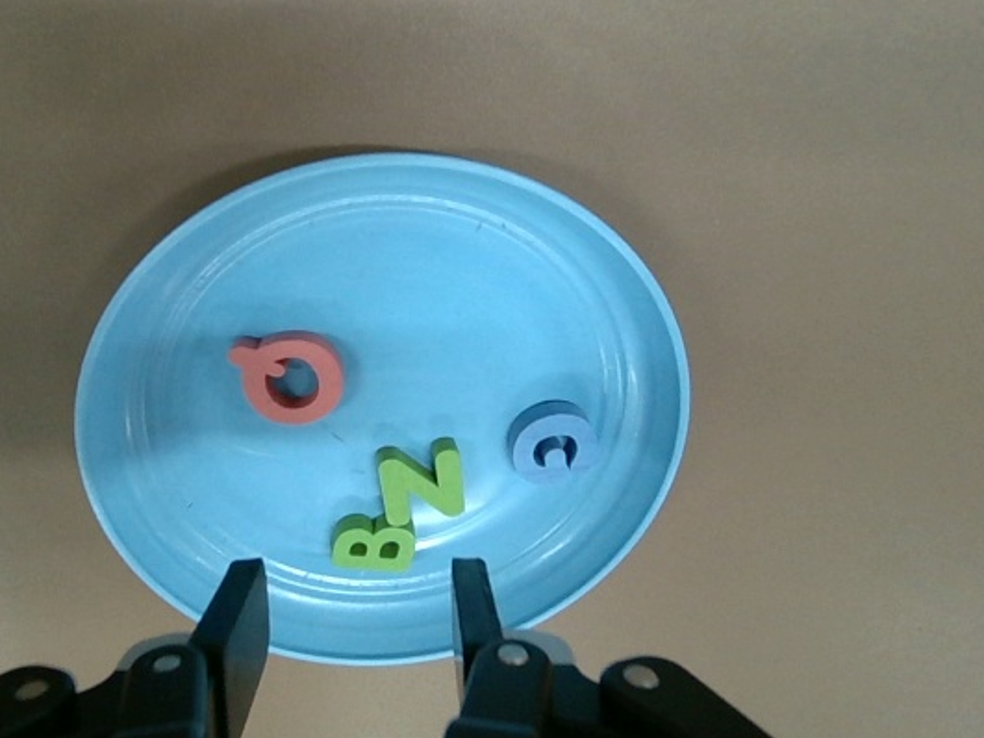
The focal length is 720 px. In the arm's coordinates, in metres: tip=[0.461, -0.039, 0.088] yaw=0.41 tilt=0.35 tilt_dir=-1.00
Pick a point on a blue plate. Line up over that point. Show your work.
Blue plate: at (471, 297)
Going straight down, the gripper lands at: (353, 390)
Offset right in the image: about 0.039 m
Offset up in the image: about 0.033 m
Image right, in the arm's axes = (cos(yaw), sin(yaw)) = (cos(0.41), sin(0.41)) = (0.917, 0.399)
Image up, in the arm's axes = (-sin(yaw), cos(yaw)) = (-0.399, 0.917)
Move = offset right * image right + offset up * image up = 0.039 * (0.917, 0.399) + 0.033 * (-0.399, 0.917) = (0.023, 0.046) m
New position = tip + move = (0.461, -0.039) + (0.023, 0.046) = (0.484, 0.007) m
Length of the move = sqrt(0.023^2 + 0.046^2) = 0.051 m
Lined up to begin with (within 0.02 m)? 0.051 >= 0.02, so no
